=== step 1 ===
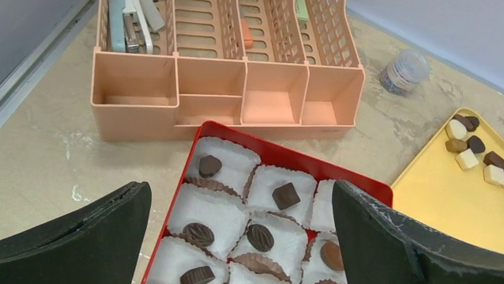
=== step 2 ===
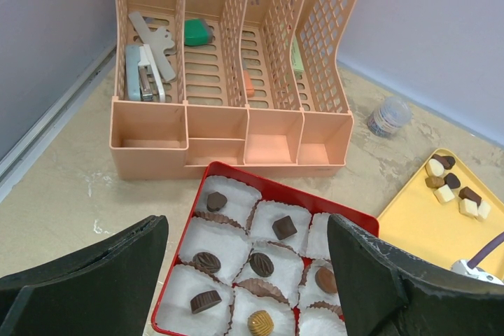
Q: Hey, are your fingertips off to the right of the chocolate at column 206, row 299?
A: yep
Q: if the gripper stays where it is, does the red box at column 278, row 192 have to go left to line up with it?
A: yep
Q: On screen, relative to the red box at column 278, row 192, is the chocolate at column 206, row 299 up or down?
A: down
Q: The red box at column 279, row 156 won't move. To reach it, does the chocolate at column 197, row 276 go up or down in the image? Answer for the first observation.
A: up
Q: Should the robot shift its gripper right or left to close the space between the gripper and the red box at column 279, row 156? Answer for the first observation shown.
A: right
